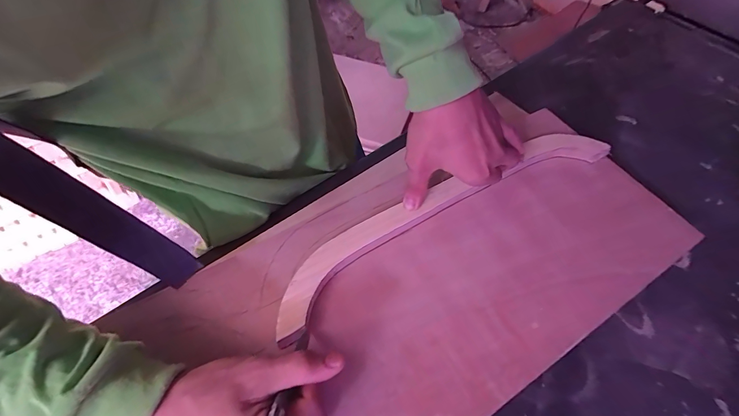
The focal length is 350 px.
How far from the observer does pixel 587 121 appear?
630mm

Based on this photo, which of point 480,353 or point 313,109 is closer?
point 480,353

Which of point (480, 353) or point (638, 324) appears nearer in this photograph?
point (480, 353)

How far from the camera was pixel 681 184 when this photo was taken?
524mm

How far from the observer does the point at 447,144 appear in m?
0.311

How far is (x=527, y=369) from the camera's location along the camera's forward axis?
1.014 feet

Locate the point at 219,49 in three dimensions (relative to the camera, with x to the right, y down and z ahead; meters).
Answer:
(-0.112, -0.119, 0.262)

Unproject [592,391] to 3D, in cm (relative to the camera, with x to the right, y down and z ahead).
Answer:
(22.6, 18.6, 35.3)

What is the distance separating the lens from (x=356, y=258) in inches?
13.92

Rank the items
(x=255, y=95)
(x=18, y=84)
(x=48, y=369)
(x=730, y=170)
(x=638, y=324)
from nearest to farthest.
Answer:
(x=18, y=84) < (x=48, y=369) < (x=255, y=95) < (x=638, y=324) < (x=730, y=170)

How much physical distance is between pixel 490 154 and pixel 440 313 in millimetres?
156

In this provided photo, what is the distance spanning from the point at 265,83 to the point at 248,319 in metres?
0.206

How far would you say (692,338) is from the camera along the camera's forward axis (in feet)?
1.240

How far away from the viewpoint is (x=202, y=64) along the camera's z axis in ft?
0.872

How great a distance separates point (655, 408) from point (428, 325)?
24.7 centimetres

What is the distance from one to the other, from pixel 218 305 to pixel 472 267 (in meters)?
0.249

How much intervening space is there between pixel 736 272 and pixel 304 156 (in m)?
0.547

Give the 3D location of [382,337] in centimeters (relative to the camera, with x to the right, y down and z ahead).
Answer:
(1.1, 11.6, 31.3)

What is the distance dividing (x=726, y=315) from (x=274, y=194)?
533 millimetres

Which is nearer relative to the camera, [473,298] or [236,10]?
[236,10]

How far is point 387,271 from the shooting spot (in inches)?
13.72

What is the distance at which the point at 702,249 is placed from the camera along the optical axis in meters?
0.441

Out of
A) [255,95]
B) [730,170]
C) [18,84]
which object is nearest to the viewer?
[18,84]
